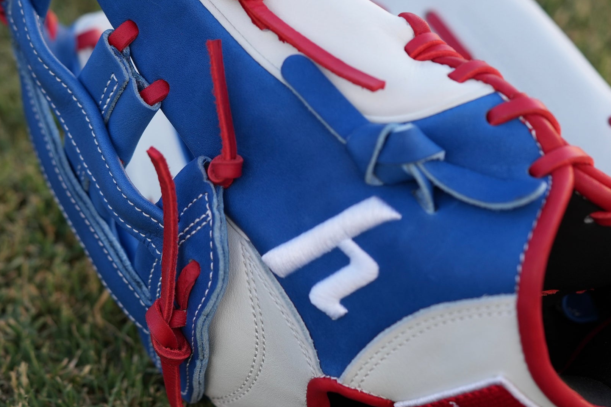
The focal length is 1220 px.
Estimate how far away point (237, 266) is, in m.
0.445
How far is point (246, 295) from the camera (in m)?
0.445
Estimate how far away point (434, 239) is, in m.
0.408
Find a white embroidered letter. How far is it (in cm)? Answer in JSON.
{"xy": [329, 242], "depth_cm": 42.0}
